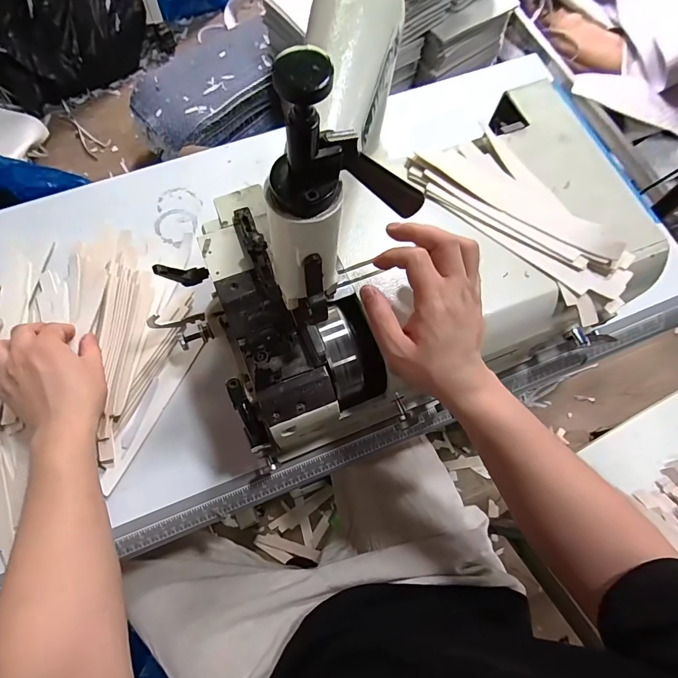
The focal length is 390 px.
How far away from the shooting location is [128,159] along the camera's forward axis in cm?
150.8

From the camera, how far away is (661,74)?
146.7 centimetres

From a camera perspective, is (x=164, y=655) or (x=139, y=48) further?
(x=139, y=48)

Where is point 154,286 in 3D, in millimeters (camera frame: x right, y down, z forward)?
(-252, -67, 520)

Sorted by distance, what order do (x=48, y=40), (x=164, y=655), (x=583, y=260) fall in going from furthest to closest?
(x=48, y=40), (x=164, y=655), (x=583, y=260)

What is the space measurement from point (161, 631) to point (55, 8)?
1.964 meters

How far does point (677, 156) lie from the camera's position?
4.520 feet

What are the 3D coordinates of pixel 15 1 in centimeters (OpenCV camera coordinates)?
(-113.2, -115.8, 141.3)

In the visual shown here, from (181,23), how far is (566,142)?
1934 millimetres

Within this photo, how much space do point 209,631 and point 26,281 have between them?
0.525 meters

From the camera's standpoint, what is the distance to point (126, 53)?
5.302 ft

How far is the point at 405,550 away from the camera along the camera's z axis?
0.477 metres

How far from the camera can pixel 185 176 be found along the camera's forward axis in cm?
59.8

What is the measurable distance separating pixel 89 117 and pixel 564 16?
183.7 cm

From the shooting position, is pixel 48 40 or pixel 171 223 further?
pixel 48 40

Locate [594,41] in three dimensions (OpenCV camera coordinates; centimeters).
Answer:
(94.1, -108.7, 160.7)

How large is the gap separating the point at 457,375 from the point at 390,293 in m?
0.109

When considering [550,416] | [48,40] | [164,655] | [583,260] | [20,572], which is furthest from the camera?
[48,40]

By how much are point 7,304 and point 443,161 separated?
22.30 inches

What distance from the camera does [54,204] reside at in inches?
22.31

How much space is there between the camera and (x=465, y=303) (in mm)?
337

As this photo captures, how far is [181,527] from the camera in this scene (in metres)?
0.433

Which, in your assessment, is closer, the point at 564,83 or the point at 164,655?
the point at 164,655
